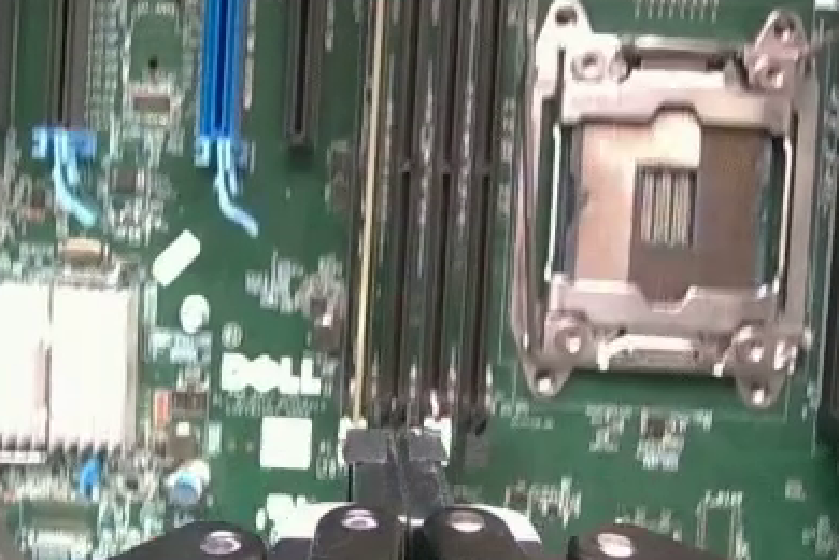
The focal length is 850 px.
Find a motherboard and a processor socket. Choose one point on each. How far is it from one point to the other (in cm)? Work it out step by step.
Motherboard: at (407, 78), depth ≈ 21.9 cm
Processor socket: at (665, 182), depth ≈ 21.7 cm
Gap across the image ≈ 7.1 cm
Depth gap = 21.9 - 21.7 = 0.2 cm
Straight-line distance = √(gap across the image² + depth gap²) = √(7.1² + 0.2²) = 7.1 cm
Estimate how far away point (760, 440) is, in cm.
22.1
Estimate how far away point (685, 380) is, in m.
0.221
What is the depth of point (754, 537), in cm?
22.2
